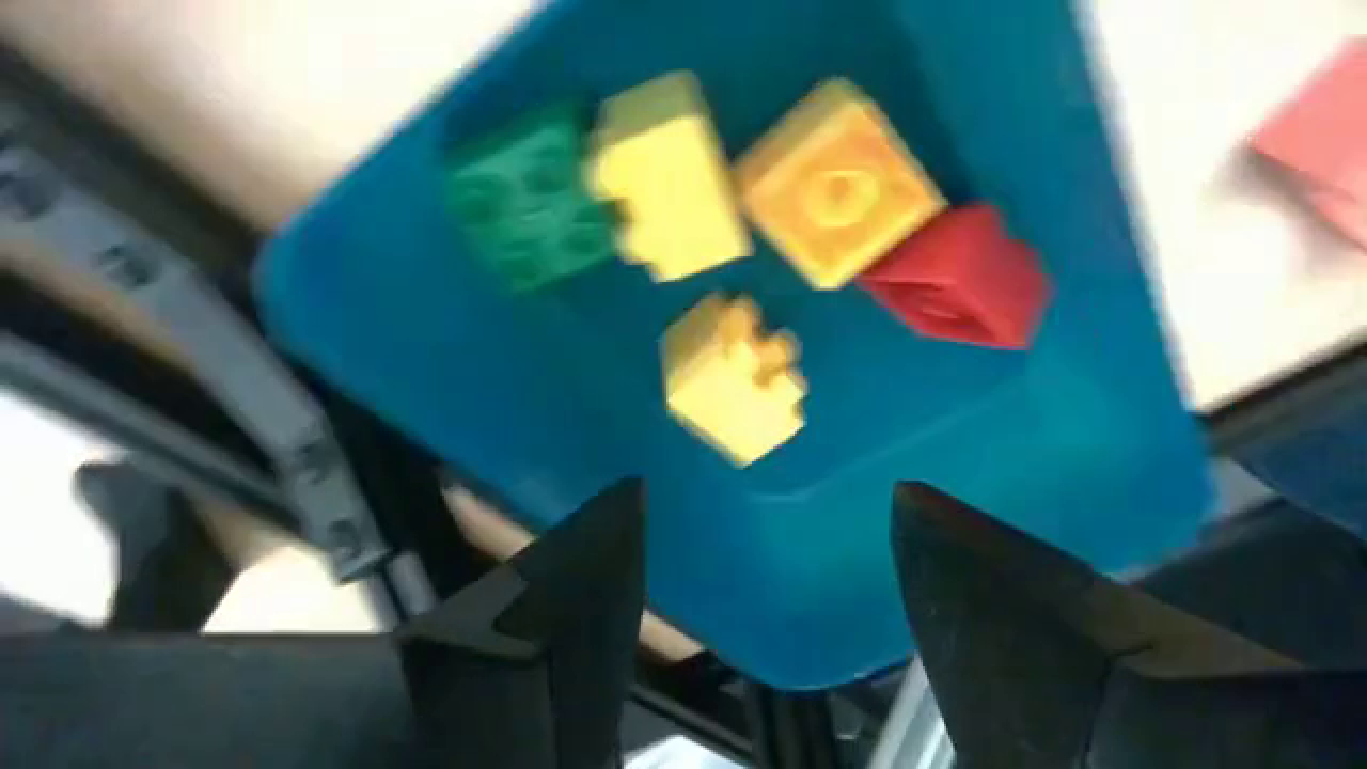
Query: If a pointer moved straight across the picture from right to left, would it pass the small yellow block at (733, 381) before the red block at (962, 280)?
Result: no
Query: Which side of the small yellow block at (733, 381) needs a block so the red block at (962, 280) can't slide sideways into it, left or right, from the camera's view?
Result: right
